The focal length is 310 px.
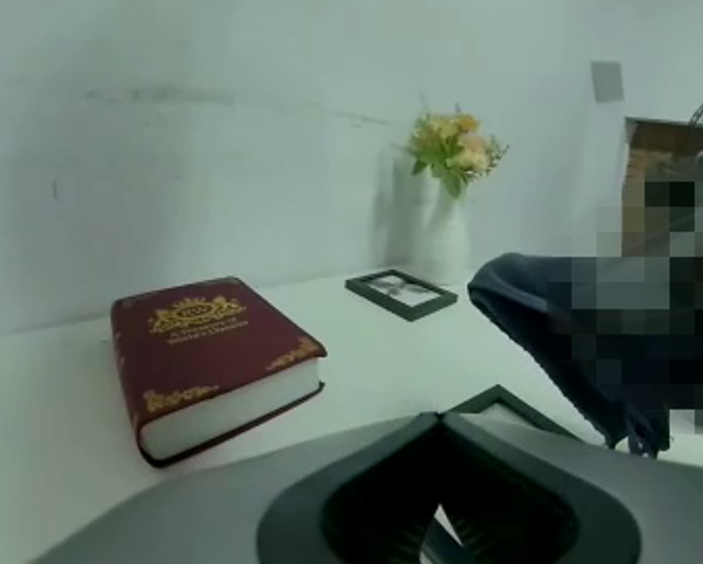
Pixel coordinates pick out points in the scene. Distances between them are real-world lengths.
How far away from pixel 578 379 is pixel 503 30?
932 mm

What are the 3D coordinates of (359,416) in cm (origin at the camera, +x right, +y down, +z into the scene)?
(0.4, 11.4, 25.9)

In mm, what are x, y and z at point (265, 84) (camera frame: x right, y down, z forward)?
(-135, -281, 419)

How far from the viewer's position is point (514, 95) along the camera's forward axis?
2.438ft

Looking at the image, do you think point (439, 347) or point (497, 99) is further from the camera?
point (497, 99)

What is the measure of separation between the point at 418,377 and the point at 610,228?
162.8 centimetres

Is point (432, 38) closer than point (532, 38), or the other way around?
point (432, 38)

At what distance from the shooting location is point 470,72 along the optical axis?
62.2 centimetres

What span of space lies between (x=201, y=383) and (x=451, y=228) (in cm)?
43.9

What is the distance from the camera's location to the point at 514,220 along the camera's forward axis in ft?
3.04

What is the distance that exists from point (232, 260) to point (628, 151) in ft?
6.01

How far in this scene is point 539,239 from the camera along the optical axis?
1.08 metres

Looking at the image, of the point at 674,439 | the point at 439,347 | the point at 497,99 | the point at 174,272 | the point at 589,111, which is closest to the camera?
the point at 674,439

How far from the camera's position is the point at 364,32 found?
46.2 cm

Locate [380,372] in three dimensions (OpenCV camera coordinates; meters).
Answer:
(0.028, 0.093, 0.317)

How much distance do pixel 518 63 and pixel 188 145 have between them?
0.88 meters

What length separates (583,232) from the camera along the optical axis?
1290mm

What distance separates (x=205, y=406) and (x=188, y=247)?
0.945 feet

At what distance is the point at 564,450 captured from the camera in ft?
0.23

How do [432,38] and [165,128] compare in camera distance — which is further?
[432,38]

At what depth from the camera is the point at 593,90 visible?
3.548 ft

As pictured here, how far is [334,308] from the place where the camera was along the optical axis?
46.0cm

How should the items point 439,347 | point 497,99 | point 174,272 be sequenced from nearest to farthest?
point 439,347
point 174,272
point 497,99
